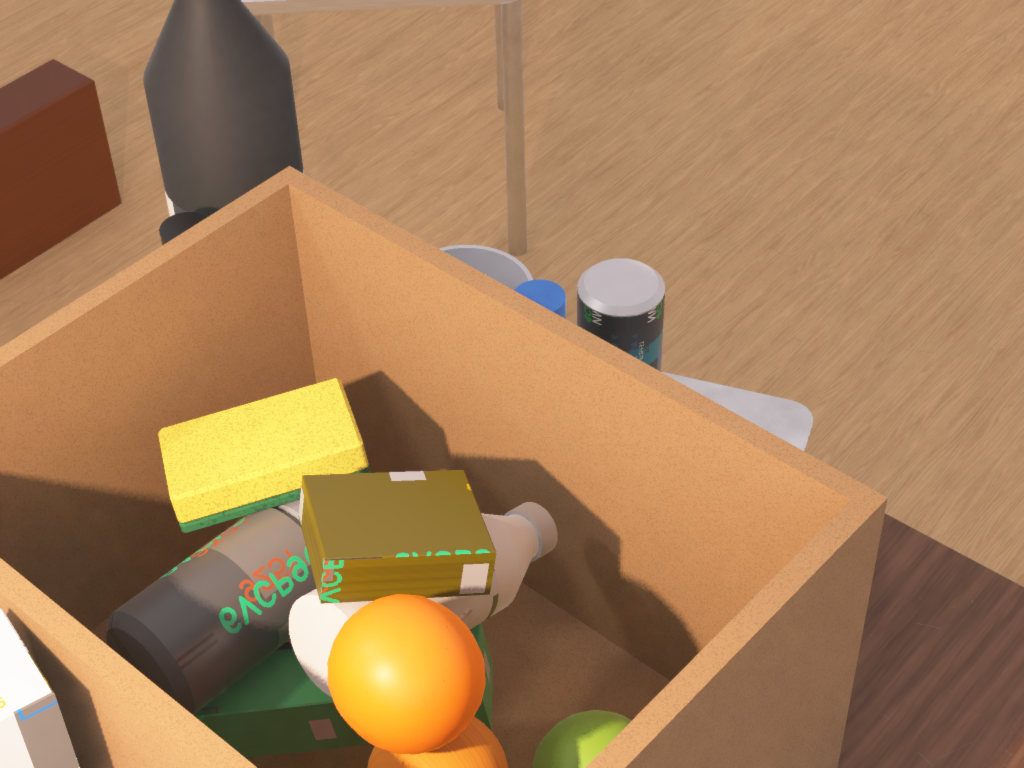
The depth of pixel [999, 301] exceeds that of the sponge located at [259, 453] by 1563 millimeters.
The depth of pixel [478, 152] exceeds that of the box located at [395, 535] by 1945 millimeters.
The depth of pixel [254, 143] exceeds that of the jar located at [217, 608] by 163 millimeters.
